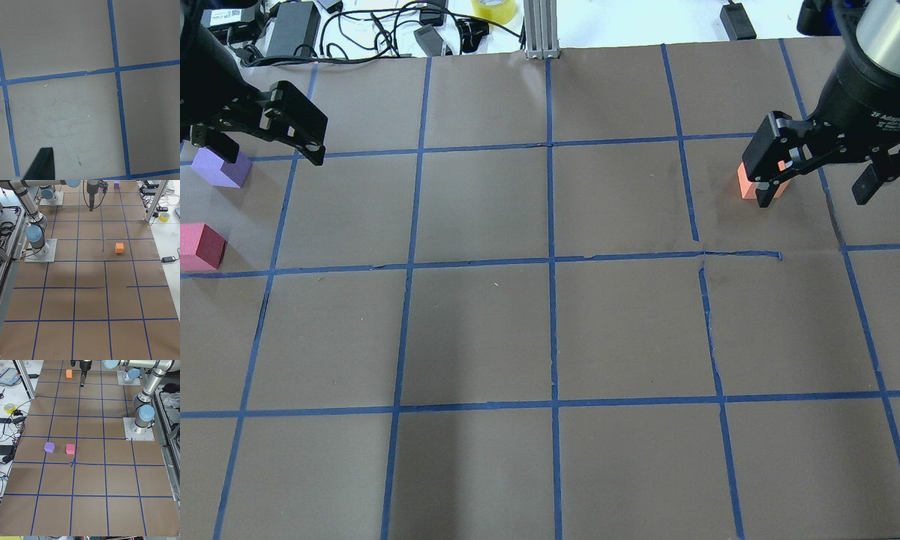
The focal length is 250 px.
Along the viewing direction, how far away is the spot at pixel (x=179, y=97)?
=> around 513mm
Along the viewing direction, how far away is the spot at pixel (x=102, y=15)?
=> around 508mm
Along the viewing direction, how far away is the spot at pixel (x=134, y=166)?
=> around 533mm
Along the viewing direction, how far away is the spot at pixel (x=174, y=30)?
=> around 502mm
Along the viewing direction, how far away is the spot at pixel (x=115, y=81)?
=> around 519mm
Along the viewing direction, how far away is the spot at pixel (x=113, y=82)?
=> around 519mm
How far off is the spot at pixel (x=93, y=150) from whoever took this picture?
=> around 535mm
